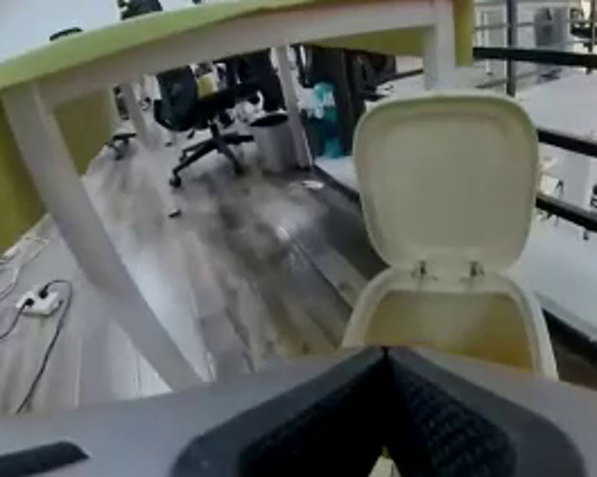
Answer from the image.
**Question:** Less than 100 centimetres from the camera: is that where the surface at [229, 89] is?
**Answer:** No.

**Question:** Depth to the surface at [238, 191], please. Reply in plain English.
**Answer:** The distance from the camera to the surface at [238, 191] is 174.5 centimetres.

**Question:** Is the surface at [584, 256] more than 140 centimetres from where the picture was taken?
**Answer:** No.

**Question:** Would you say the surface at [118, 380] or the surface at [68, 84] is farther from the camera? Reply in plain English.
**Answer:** Between the surface at [68, 84] and the surface at [118, 380], the one that lies farther from the camera is the surface at [118, 380].

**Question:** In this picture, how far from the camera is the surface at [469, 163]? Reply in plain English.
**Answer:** The surface at [469, 163] lies at roughly 29.5 centimetres from the camera.

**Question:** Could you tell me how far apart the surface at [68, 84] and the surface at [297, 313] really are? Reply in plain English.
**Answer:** From the surface at [68, 84] to the surface at [297, 313] it is 76.1 centimetres.

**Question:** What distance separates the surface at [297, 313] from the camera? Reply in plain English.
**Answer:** The z-distance from the camera to the surface at [297, 313] is 97.0 centimetres.

